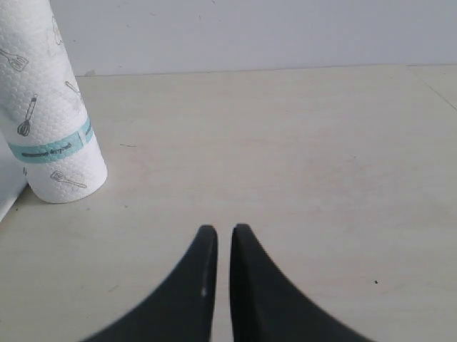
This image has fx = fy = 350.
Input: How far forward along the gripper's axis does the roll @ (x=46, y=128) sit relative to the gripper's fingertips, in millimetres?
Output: Approx. 221mm.
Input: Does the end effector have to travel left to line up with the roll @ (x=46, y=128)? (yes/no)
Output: Yes.
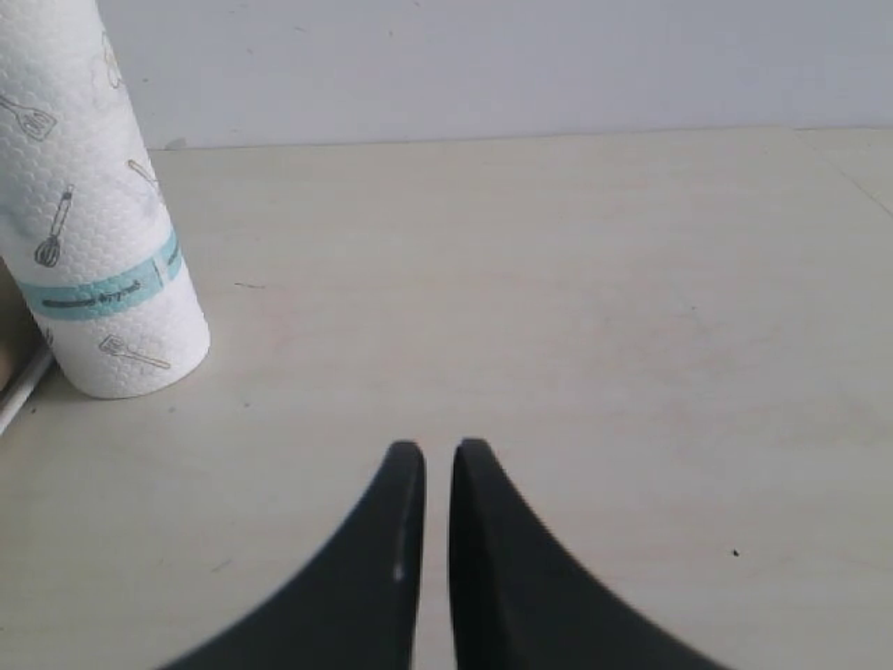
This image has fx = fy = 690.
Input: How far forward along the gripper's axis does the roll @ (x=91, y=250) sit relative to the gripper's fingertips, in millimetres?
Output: Approx. 220mm.
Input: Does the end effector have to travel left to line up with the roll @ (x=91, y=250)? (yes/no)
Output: Yes.
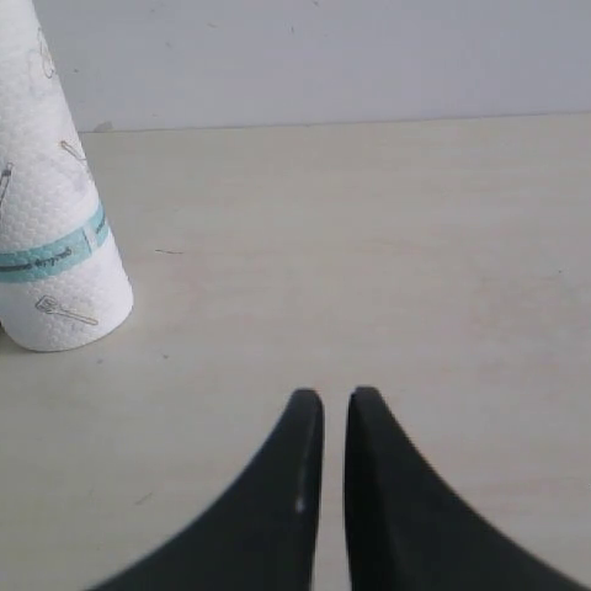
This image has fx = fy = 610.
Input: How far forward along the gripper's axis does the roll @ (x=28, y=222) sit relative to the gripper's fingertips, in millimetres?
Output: Approx. 220mm.
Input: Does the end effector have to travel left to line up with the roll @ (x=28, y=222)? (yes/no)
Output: Yes.
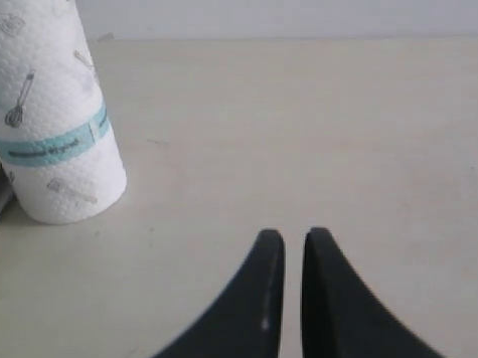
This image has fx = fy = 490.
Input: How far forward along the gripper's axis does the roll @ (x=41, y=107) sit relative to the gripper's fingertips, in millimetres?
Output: Approx. 216mm.
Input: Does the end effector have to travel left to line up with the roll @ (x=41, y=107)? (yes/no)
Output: Yes.
